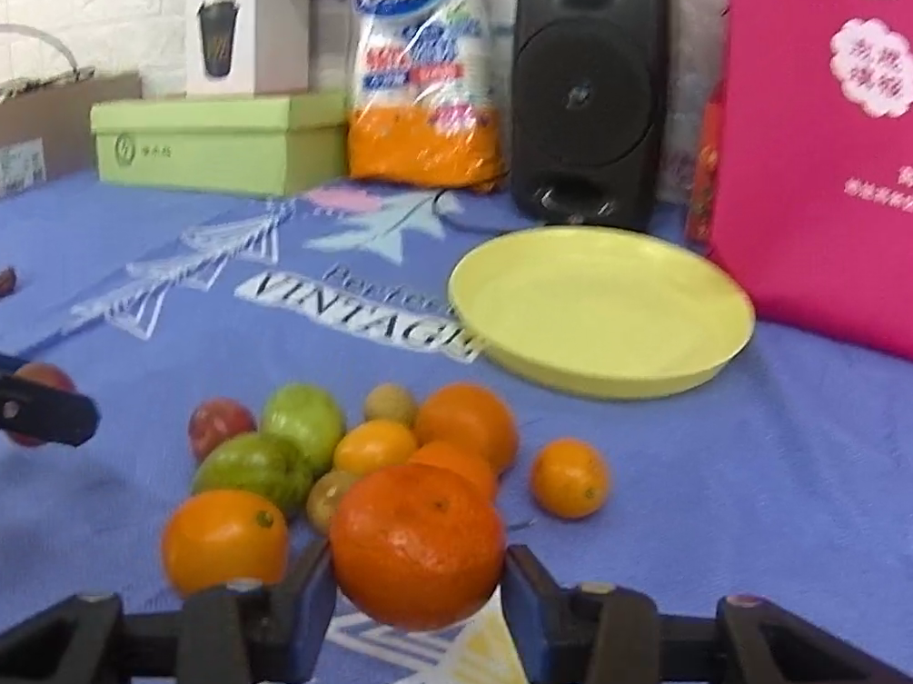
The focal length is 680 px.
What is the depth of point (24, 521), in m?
0.254
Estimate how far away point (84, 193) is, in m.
0.660
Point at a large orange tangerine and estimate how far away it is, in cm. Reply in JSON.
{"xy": [418, 547], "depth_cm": 12.3}
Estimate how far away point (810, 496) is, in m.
0.271
